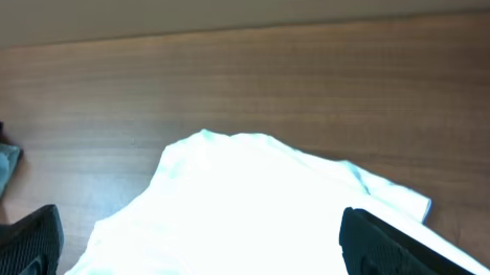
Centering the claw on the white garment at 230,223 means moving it 1 inch to the right and 10 inches down.
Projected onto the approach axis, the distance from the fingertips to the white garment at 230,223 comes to 10 inches.
